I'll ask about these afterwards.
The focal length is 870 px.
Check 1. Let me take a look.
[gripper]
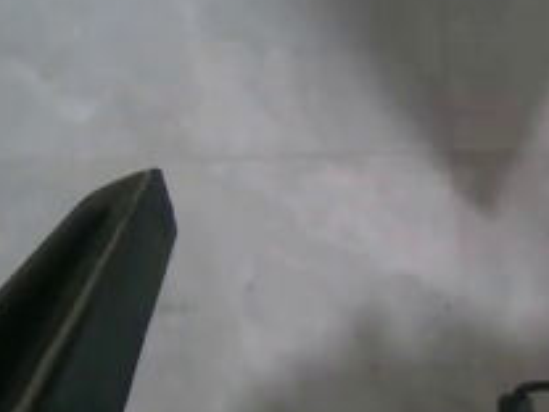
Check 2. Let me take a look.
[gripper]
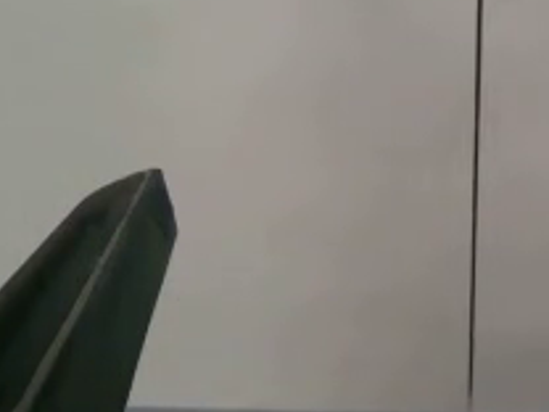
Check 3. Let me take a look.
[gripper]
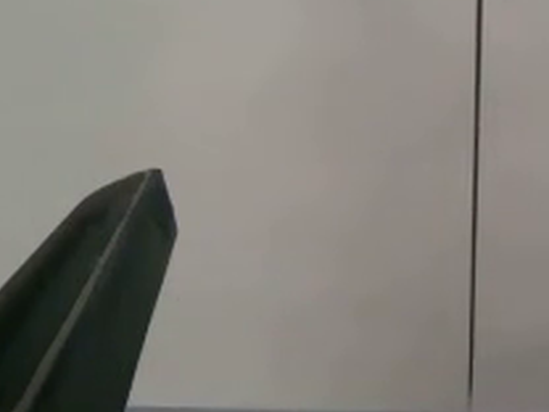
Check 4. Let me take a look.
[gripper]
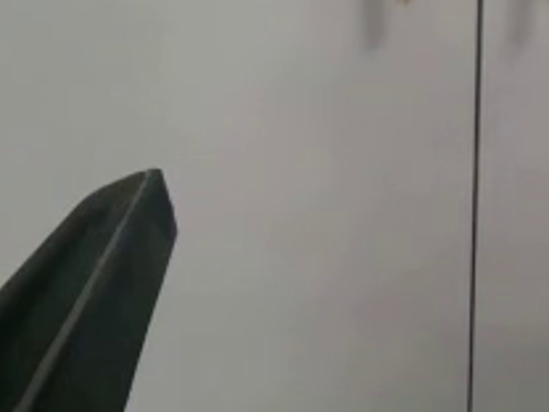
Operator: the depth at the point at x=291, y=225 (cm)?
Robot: 56.6 centimetres.
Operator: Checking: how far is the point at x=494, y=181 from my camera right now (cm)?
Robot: 50.7 centimetres.
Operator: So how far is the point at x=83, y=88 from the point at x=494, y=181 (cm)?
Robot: 24.6 centimetres.
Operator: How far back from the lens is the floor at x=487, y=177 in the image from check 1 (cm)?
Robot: 76.7 centimetres.
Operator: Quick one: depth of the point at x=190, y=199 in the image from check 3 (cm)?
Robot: 55.1 centimetres.
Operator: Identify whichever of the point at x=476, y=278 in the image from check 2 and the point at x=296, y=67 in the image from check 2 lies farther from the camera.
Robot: The point at x=476, y=278 in the image from check 2.
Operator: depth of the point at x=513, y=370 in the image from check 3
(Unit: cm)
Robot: 62.0 centimetres.
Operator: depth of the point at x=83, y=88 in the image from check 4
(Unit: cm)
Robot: 52.7 centimetres.
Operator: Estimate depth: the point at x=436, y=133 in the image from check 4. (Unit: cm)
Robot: 49.8 centimetres.
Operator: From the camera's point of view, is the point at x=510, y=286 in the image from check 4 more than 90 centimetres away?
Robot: No.
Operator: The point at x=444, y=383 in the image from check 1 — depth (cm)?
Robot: 72.6 centimetres.
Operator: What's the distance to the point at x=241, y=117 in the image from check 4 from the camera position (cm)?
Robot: 51.6 centimetres.
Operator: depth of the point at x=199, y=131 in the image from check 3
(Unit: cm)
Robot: 51.5 centimetres.
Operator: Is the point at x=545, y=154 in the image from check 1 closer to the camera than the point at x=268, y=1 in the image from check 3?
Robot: No.
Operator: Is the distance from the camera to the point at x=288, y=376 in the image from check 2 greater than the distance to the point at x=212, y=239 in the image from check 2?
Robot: Yes.
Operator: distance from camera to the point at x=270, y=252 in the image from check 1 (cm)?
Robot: 74.9 centimetres.
